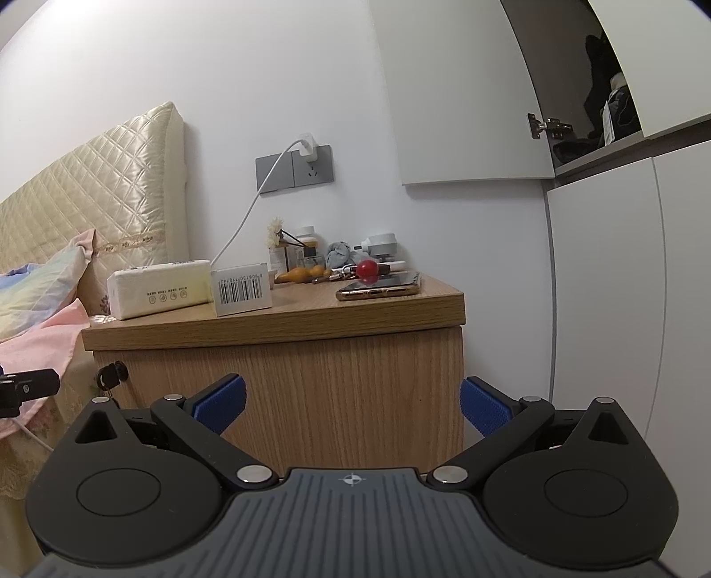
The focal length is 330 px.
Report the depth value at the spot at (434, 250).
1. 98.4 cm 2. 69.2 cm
2.
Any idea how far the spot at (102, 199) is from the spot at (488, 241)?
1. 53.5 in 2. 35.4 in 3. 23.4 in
2.
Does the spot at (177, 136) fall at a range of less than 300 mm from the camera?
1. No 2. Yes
1.
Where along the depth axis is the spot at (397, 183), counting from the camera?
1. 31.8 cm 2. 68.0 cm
2.
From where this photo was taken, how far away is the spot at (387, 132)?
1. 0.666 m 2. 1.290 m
1.
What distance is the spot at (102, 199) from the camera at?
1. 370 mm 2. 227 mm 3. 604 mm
3.
